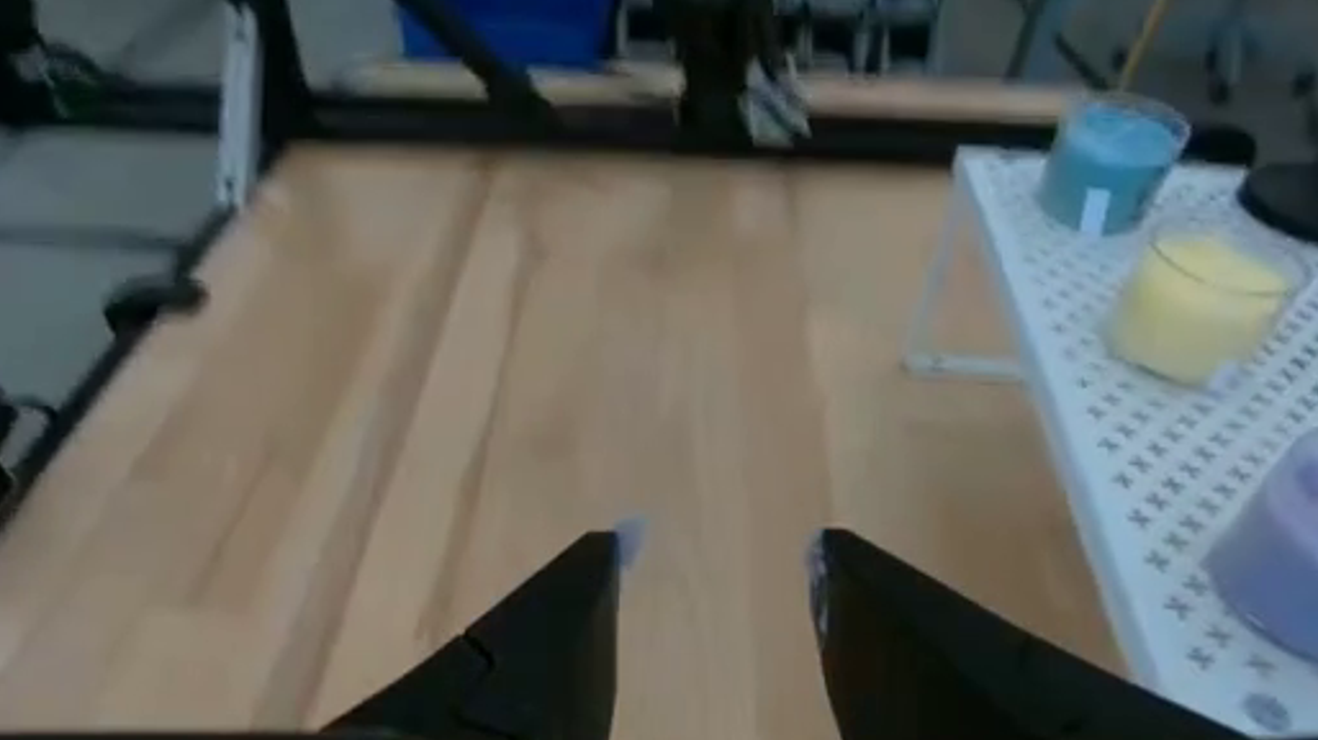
Is the width of the cup smaller than 100mm? Write 1 for yes and 0 for no.
Answer:
1
Down or up: in the picture, where is the small yellow candle compared with the cup?
Answer:
down
Horizontal centring check: should the cup move left or right, with the camera held still?
Answer:
left
